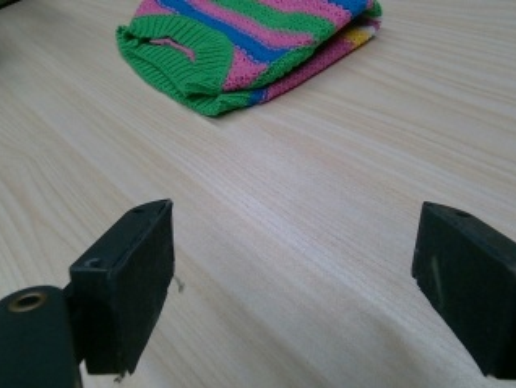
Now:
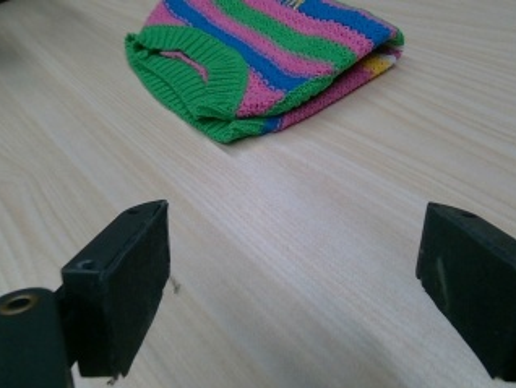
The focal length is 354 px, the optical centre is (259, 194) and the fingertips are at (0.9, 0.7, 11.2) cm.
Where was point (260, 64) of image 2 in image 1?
[244, 42]
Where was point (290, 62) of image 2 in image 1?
[272, 37]
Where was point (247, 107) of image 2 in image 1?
[232, 81]
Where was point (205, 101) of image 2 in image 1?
[192, 78]
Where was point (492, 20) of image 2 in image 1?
out of view
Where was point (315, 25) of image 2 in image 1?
[295, 2]
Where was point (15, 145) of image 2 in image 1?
[15, 133]
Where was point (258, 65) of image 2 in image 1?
[243, 43]
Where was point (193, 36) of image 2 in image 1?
[181, 23]
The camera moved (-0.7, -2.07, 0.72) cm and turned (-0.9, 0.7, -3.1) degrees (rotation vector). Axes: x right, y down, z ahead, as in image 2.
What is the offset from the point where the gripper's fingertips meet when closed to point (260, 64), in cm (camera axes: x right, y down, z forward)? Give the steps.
Same point in image 1: (244, 42)
Lens distortion: small
Corrected for the turn = (244, 42) rotated by (0.9, -0.7, 3.1) degrees = (248, 35)
Parallax in y = 35 - 64 = -29 px
Pixels from centre = 35 - 194 = -159 px
Depth = (focal length * move down - pixels from centre * move ahead) / parallax = (354 * (-2.07) - (-159) * 0.72) / (-29) = (-732.78 - (-114.48)) / (-29) = -618.3 / (-29) = 21.3 cm
Right of the camera = (x - centre x) * depth / focal length = (260 - 259) * 21.3 / 354 = 0.1 cm
Down from the camera = (y - centre y) * depth / focal length = (64 - 194) * 21.3 / 354 = -7.8 cm
From the fingertips = (right, down, depth) - fingertips = (0.1, -7.8, 21.3) - (0.9, 0.7, 11.2) = (-0.8, -8.5, 10.1) cm
Between the fingers? no
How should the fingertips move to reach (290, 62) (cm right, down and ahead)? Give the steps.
Same point in image 1: (272, 37)
Lens distortion: small
Corrected for the turn = (272, 37) rotated by (0.9, -0.7, 3.1) degrees = (276, 31)
Parallax in y = 31 - 62 = -31 px
Pixels from centre = 31 - 194 = -163 px
Depth = (focal length * move down - pixels from centre * move ahead) / parallax = (354 * (-2.07) - (-163) * 0.72) / (-31) = (-732.78 - (-117.36)) / (-31) = -615.42 / (-31) = 19.9 cm
Right of the camera = (x - centre x) * depth / focal length = (290 - 259) * 19.9 / 354 = 1.7 cm
Down from the camera = (y - centre y) * depth / focal length = (62 - 194) * 19.9 / 354 = -7.4 cm
From the fingertips = (right, down, depth) - fingertips = (1.7, -7.4, 19.9) - (0.9, 0.7, 11.2) = (0.8, -8.1, 8.7) cm
Between the fingers? no
